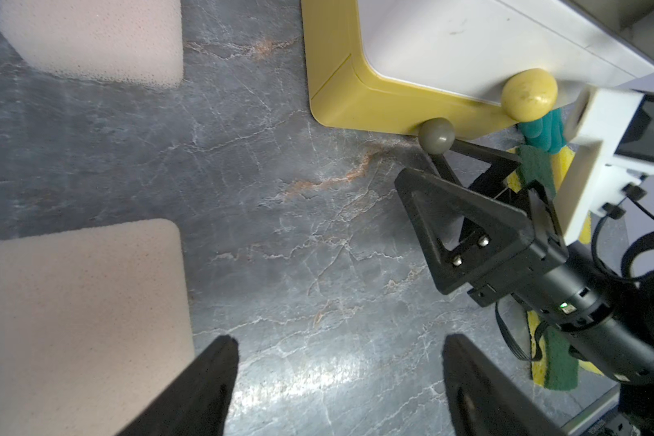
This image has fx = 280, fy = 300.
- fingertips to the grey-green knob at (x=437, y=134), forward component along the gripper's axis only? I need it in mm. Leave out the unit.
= 139
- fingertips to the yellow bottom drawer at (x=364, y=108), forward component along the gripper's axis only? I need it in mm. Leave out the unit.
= 127
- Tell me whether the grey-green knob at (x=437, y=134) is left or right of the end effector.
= right
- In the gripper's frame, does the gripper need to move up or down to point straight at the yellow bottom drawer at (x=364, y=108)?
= up
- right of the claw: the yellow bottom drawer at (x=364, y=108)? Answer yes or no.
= yes
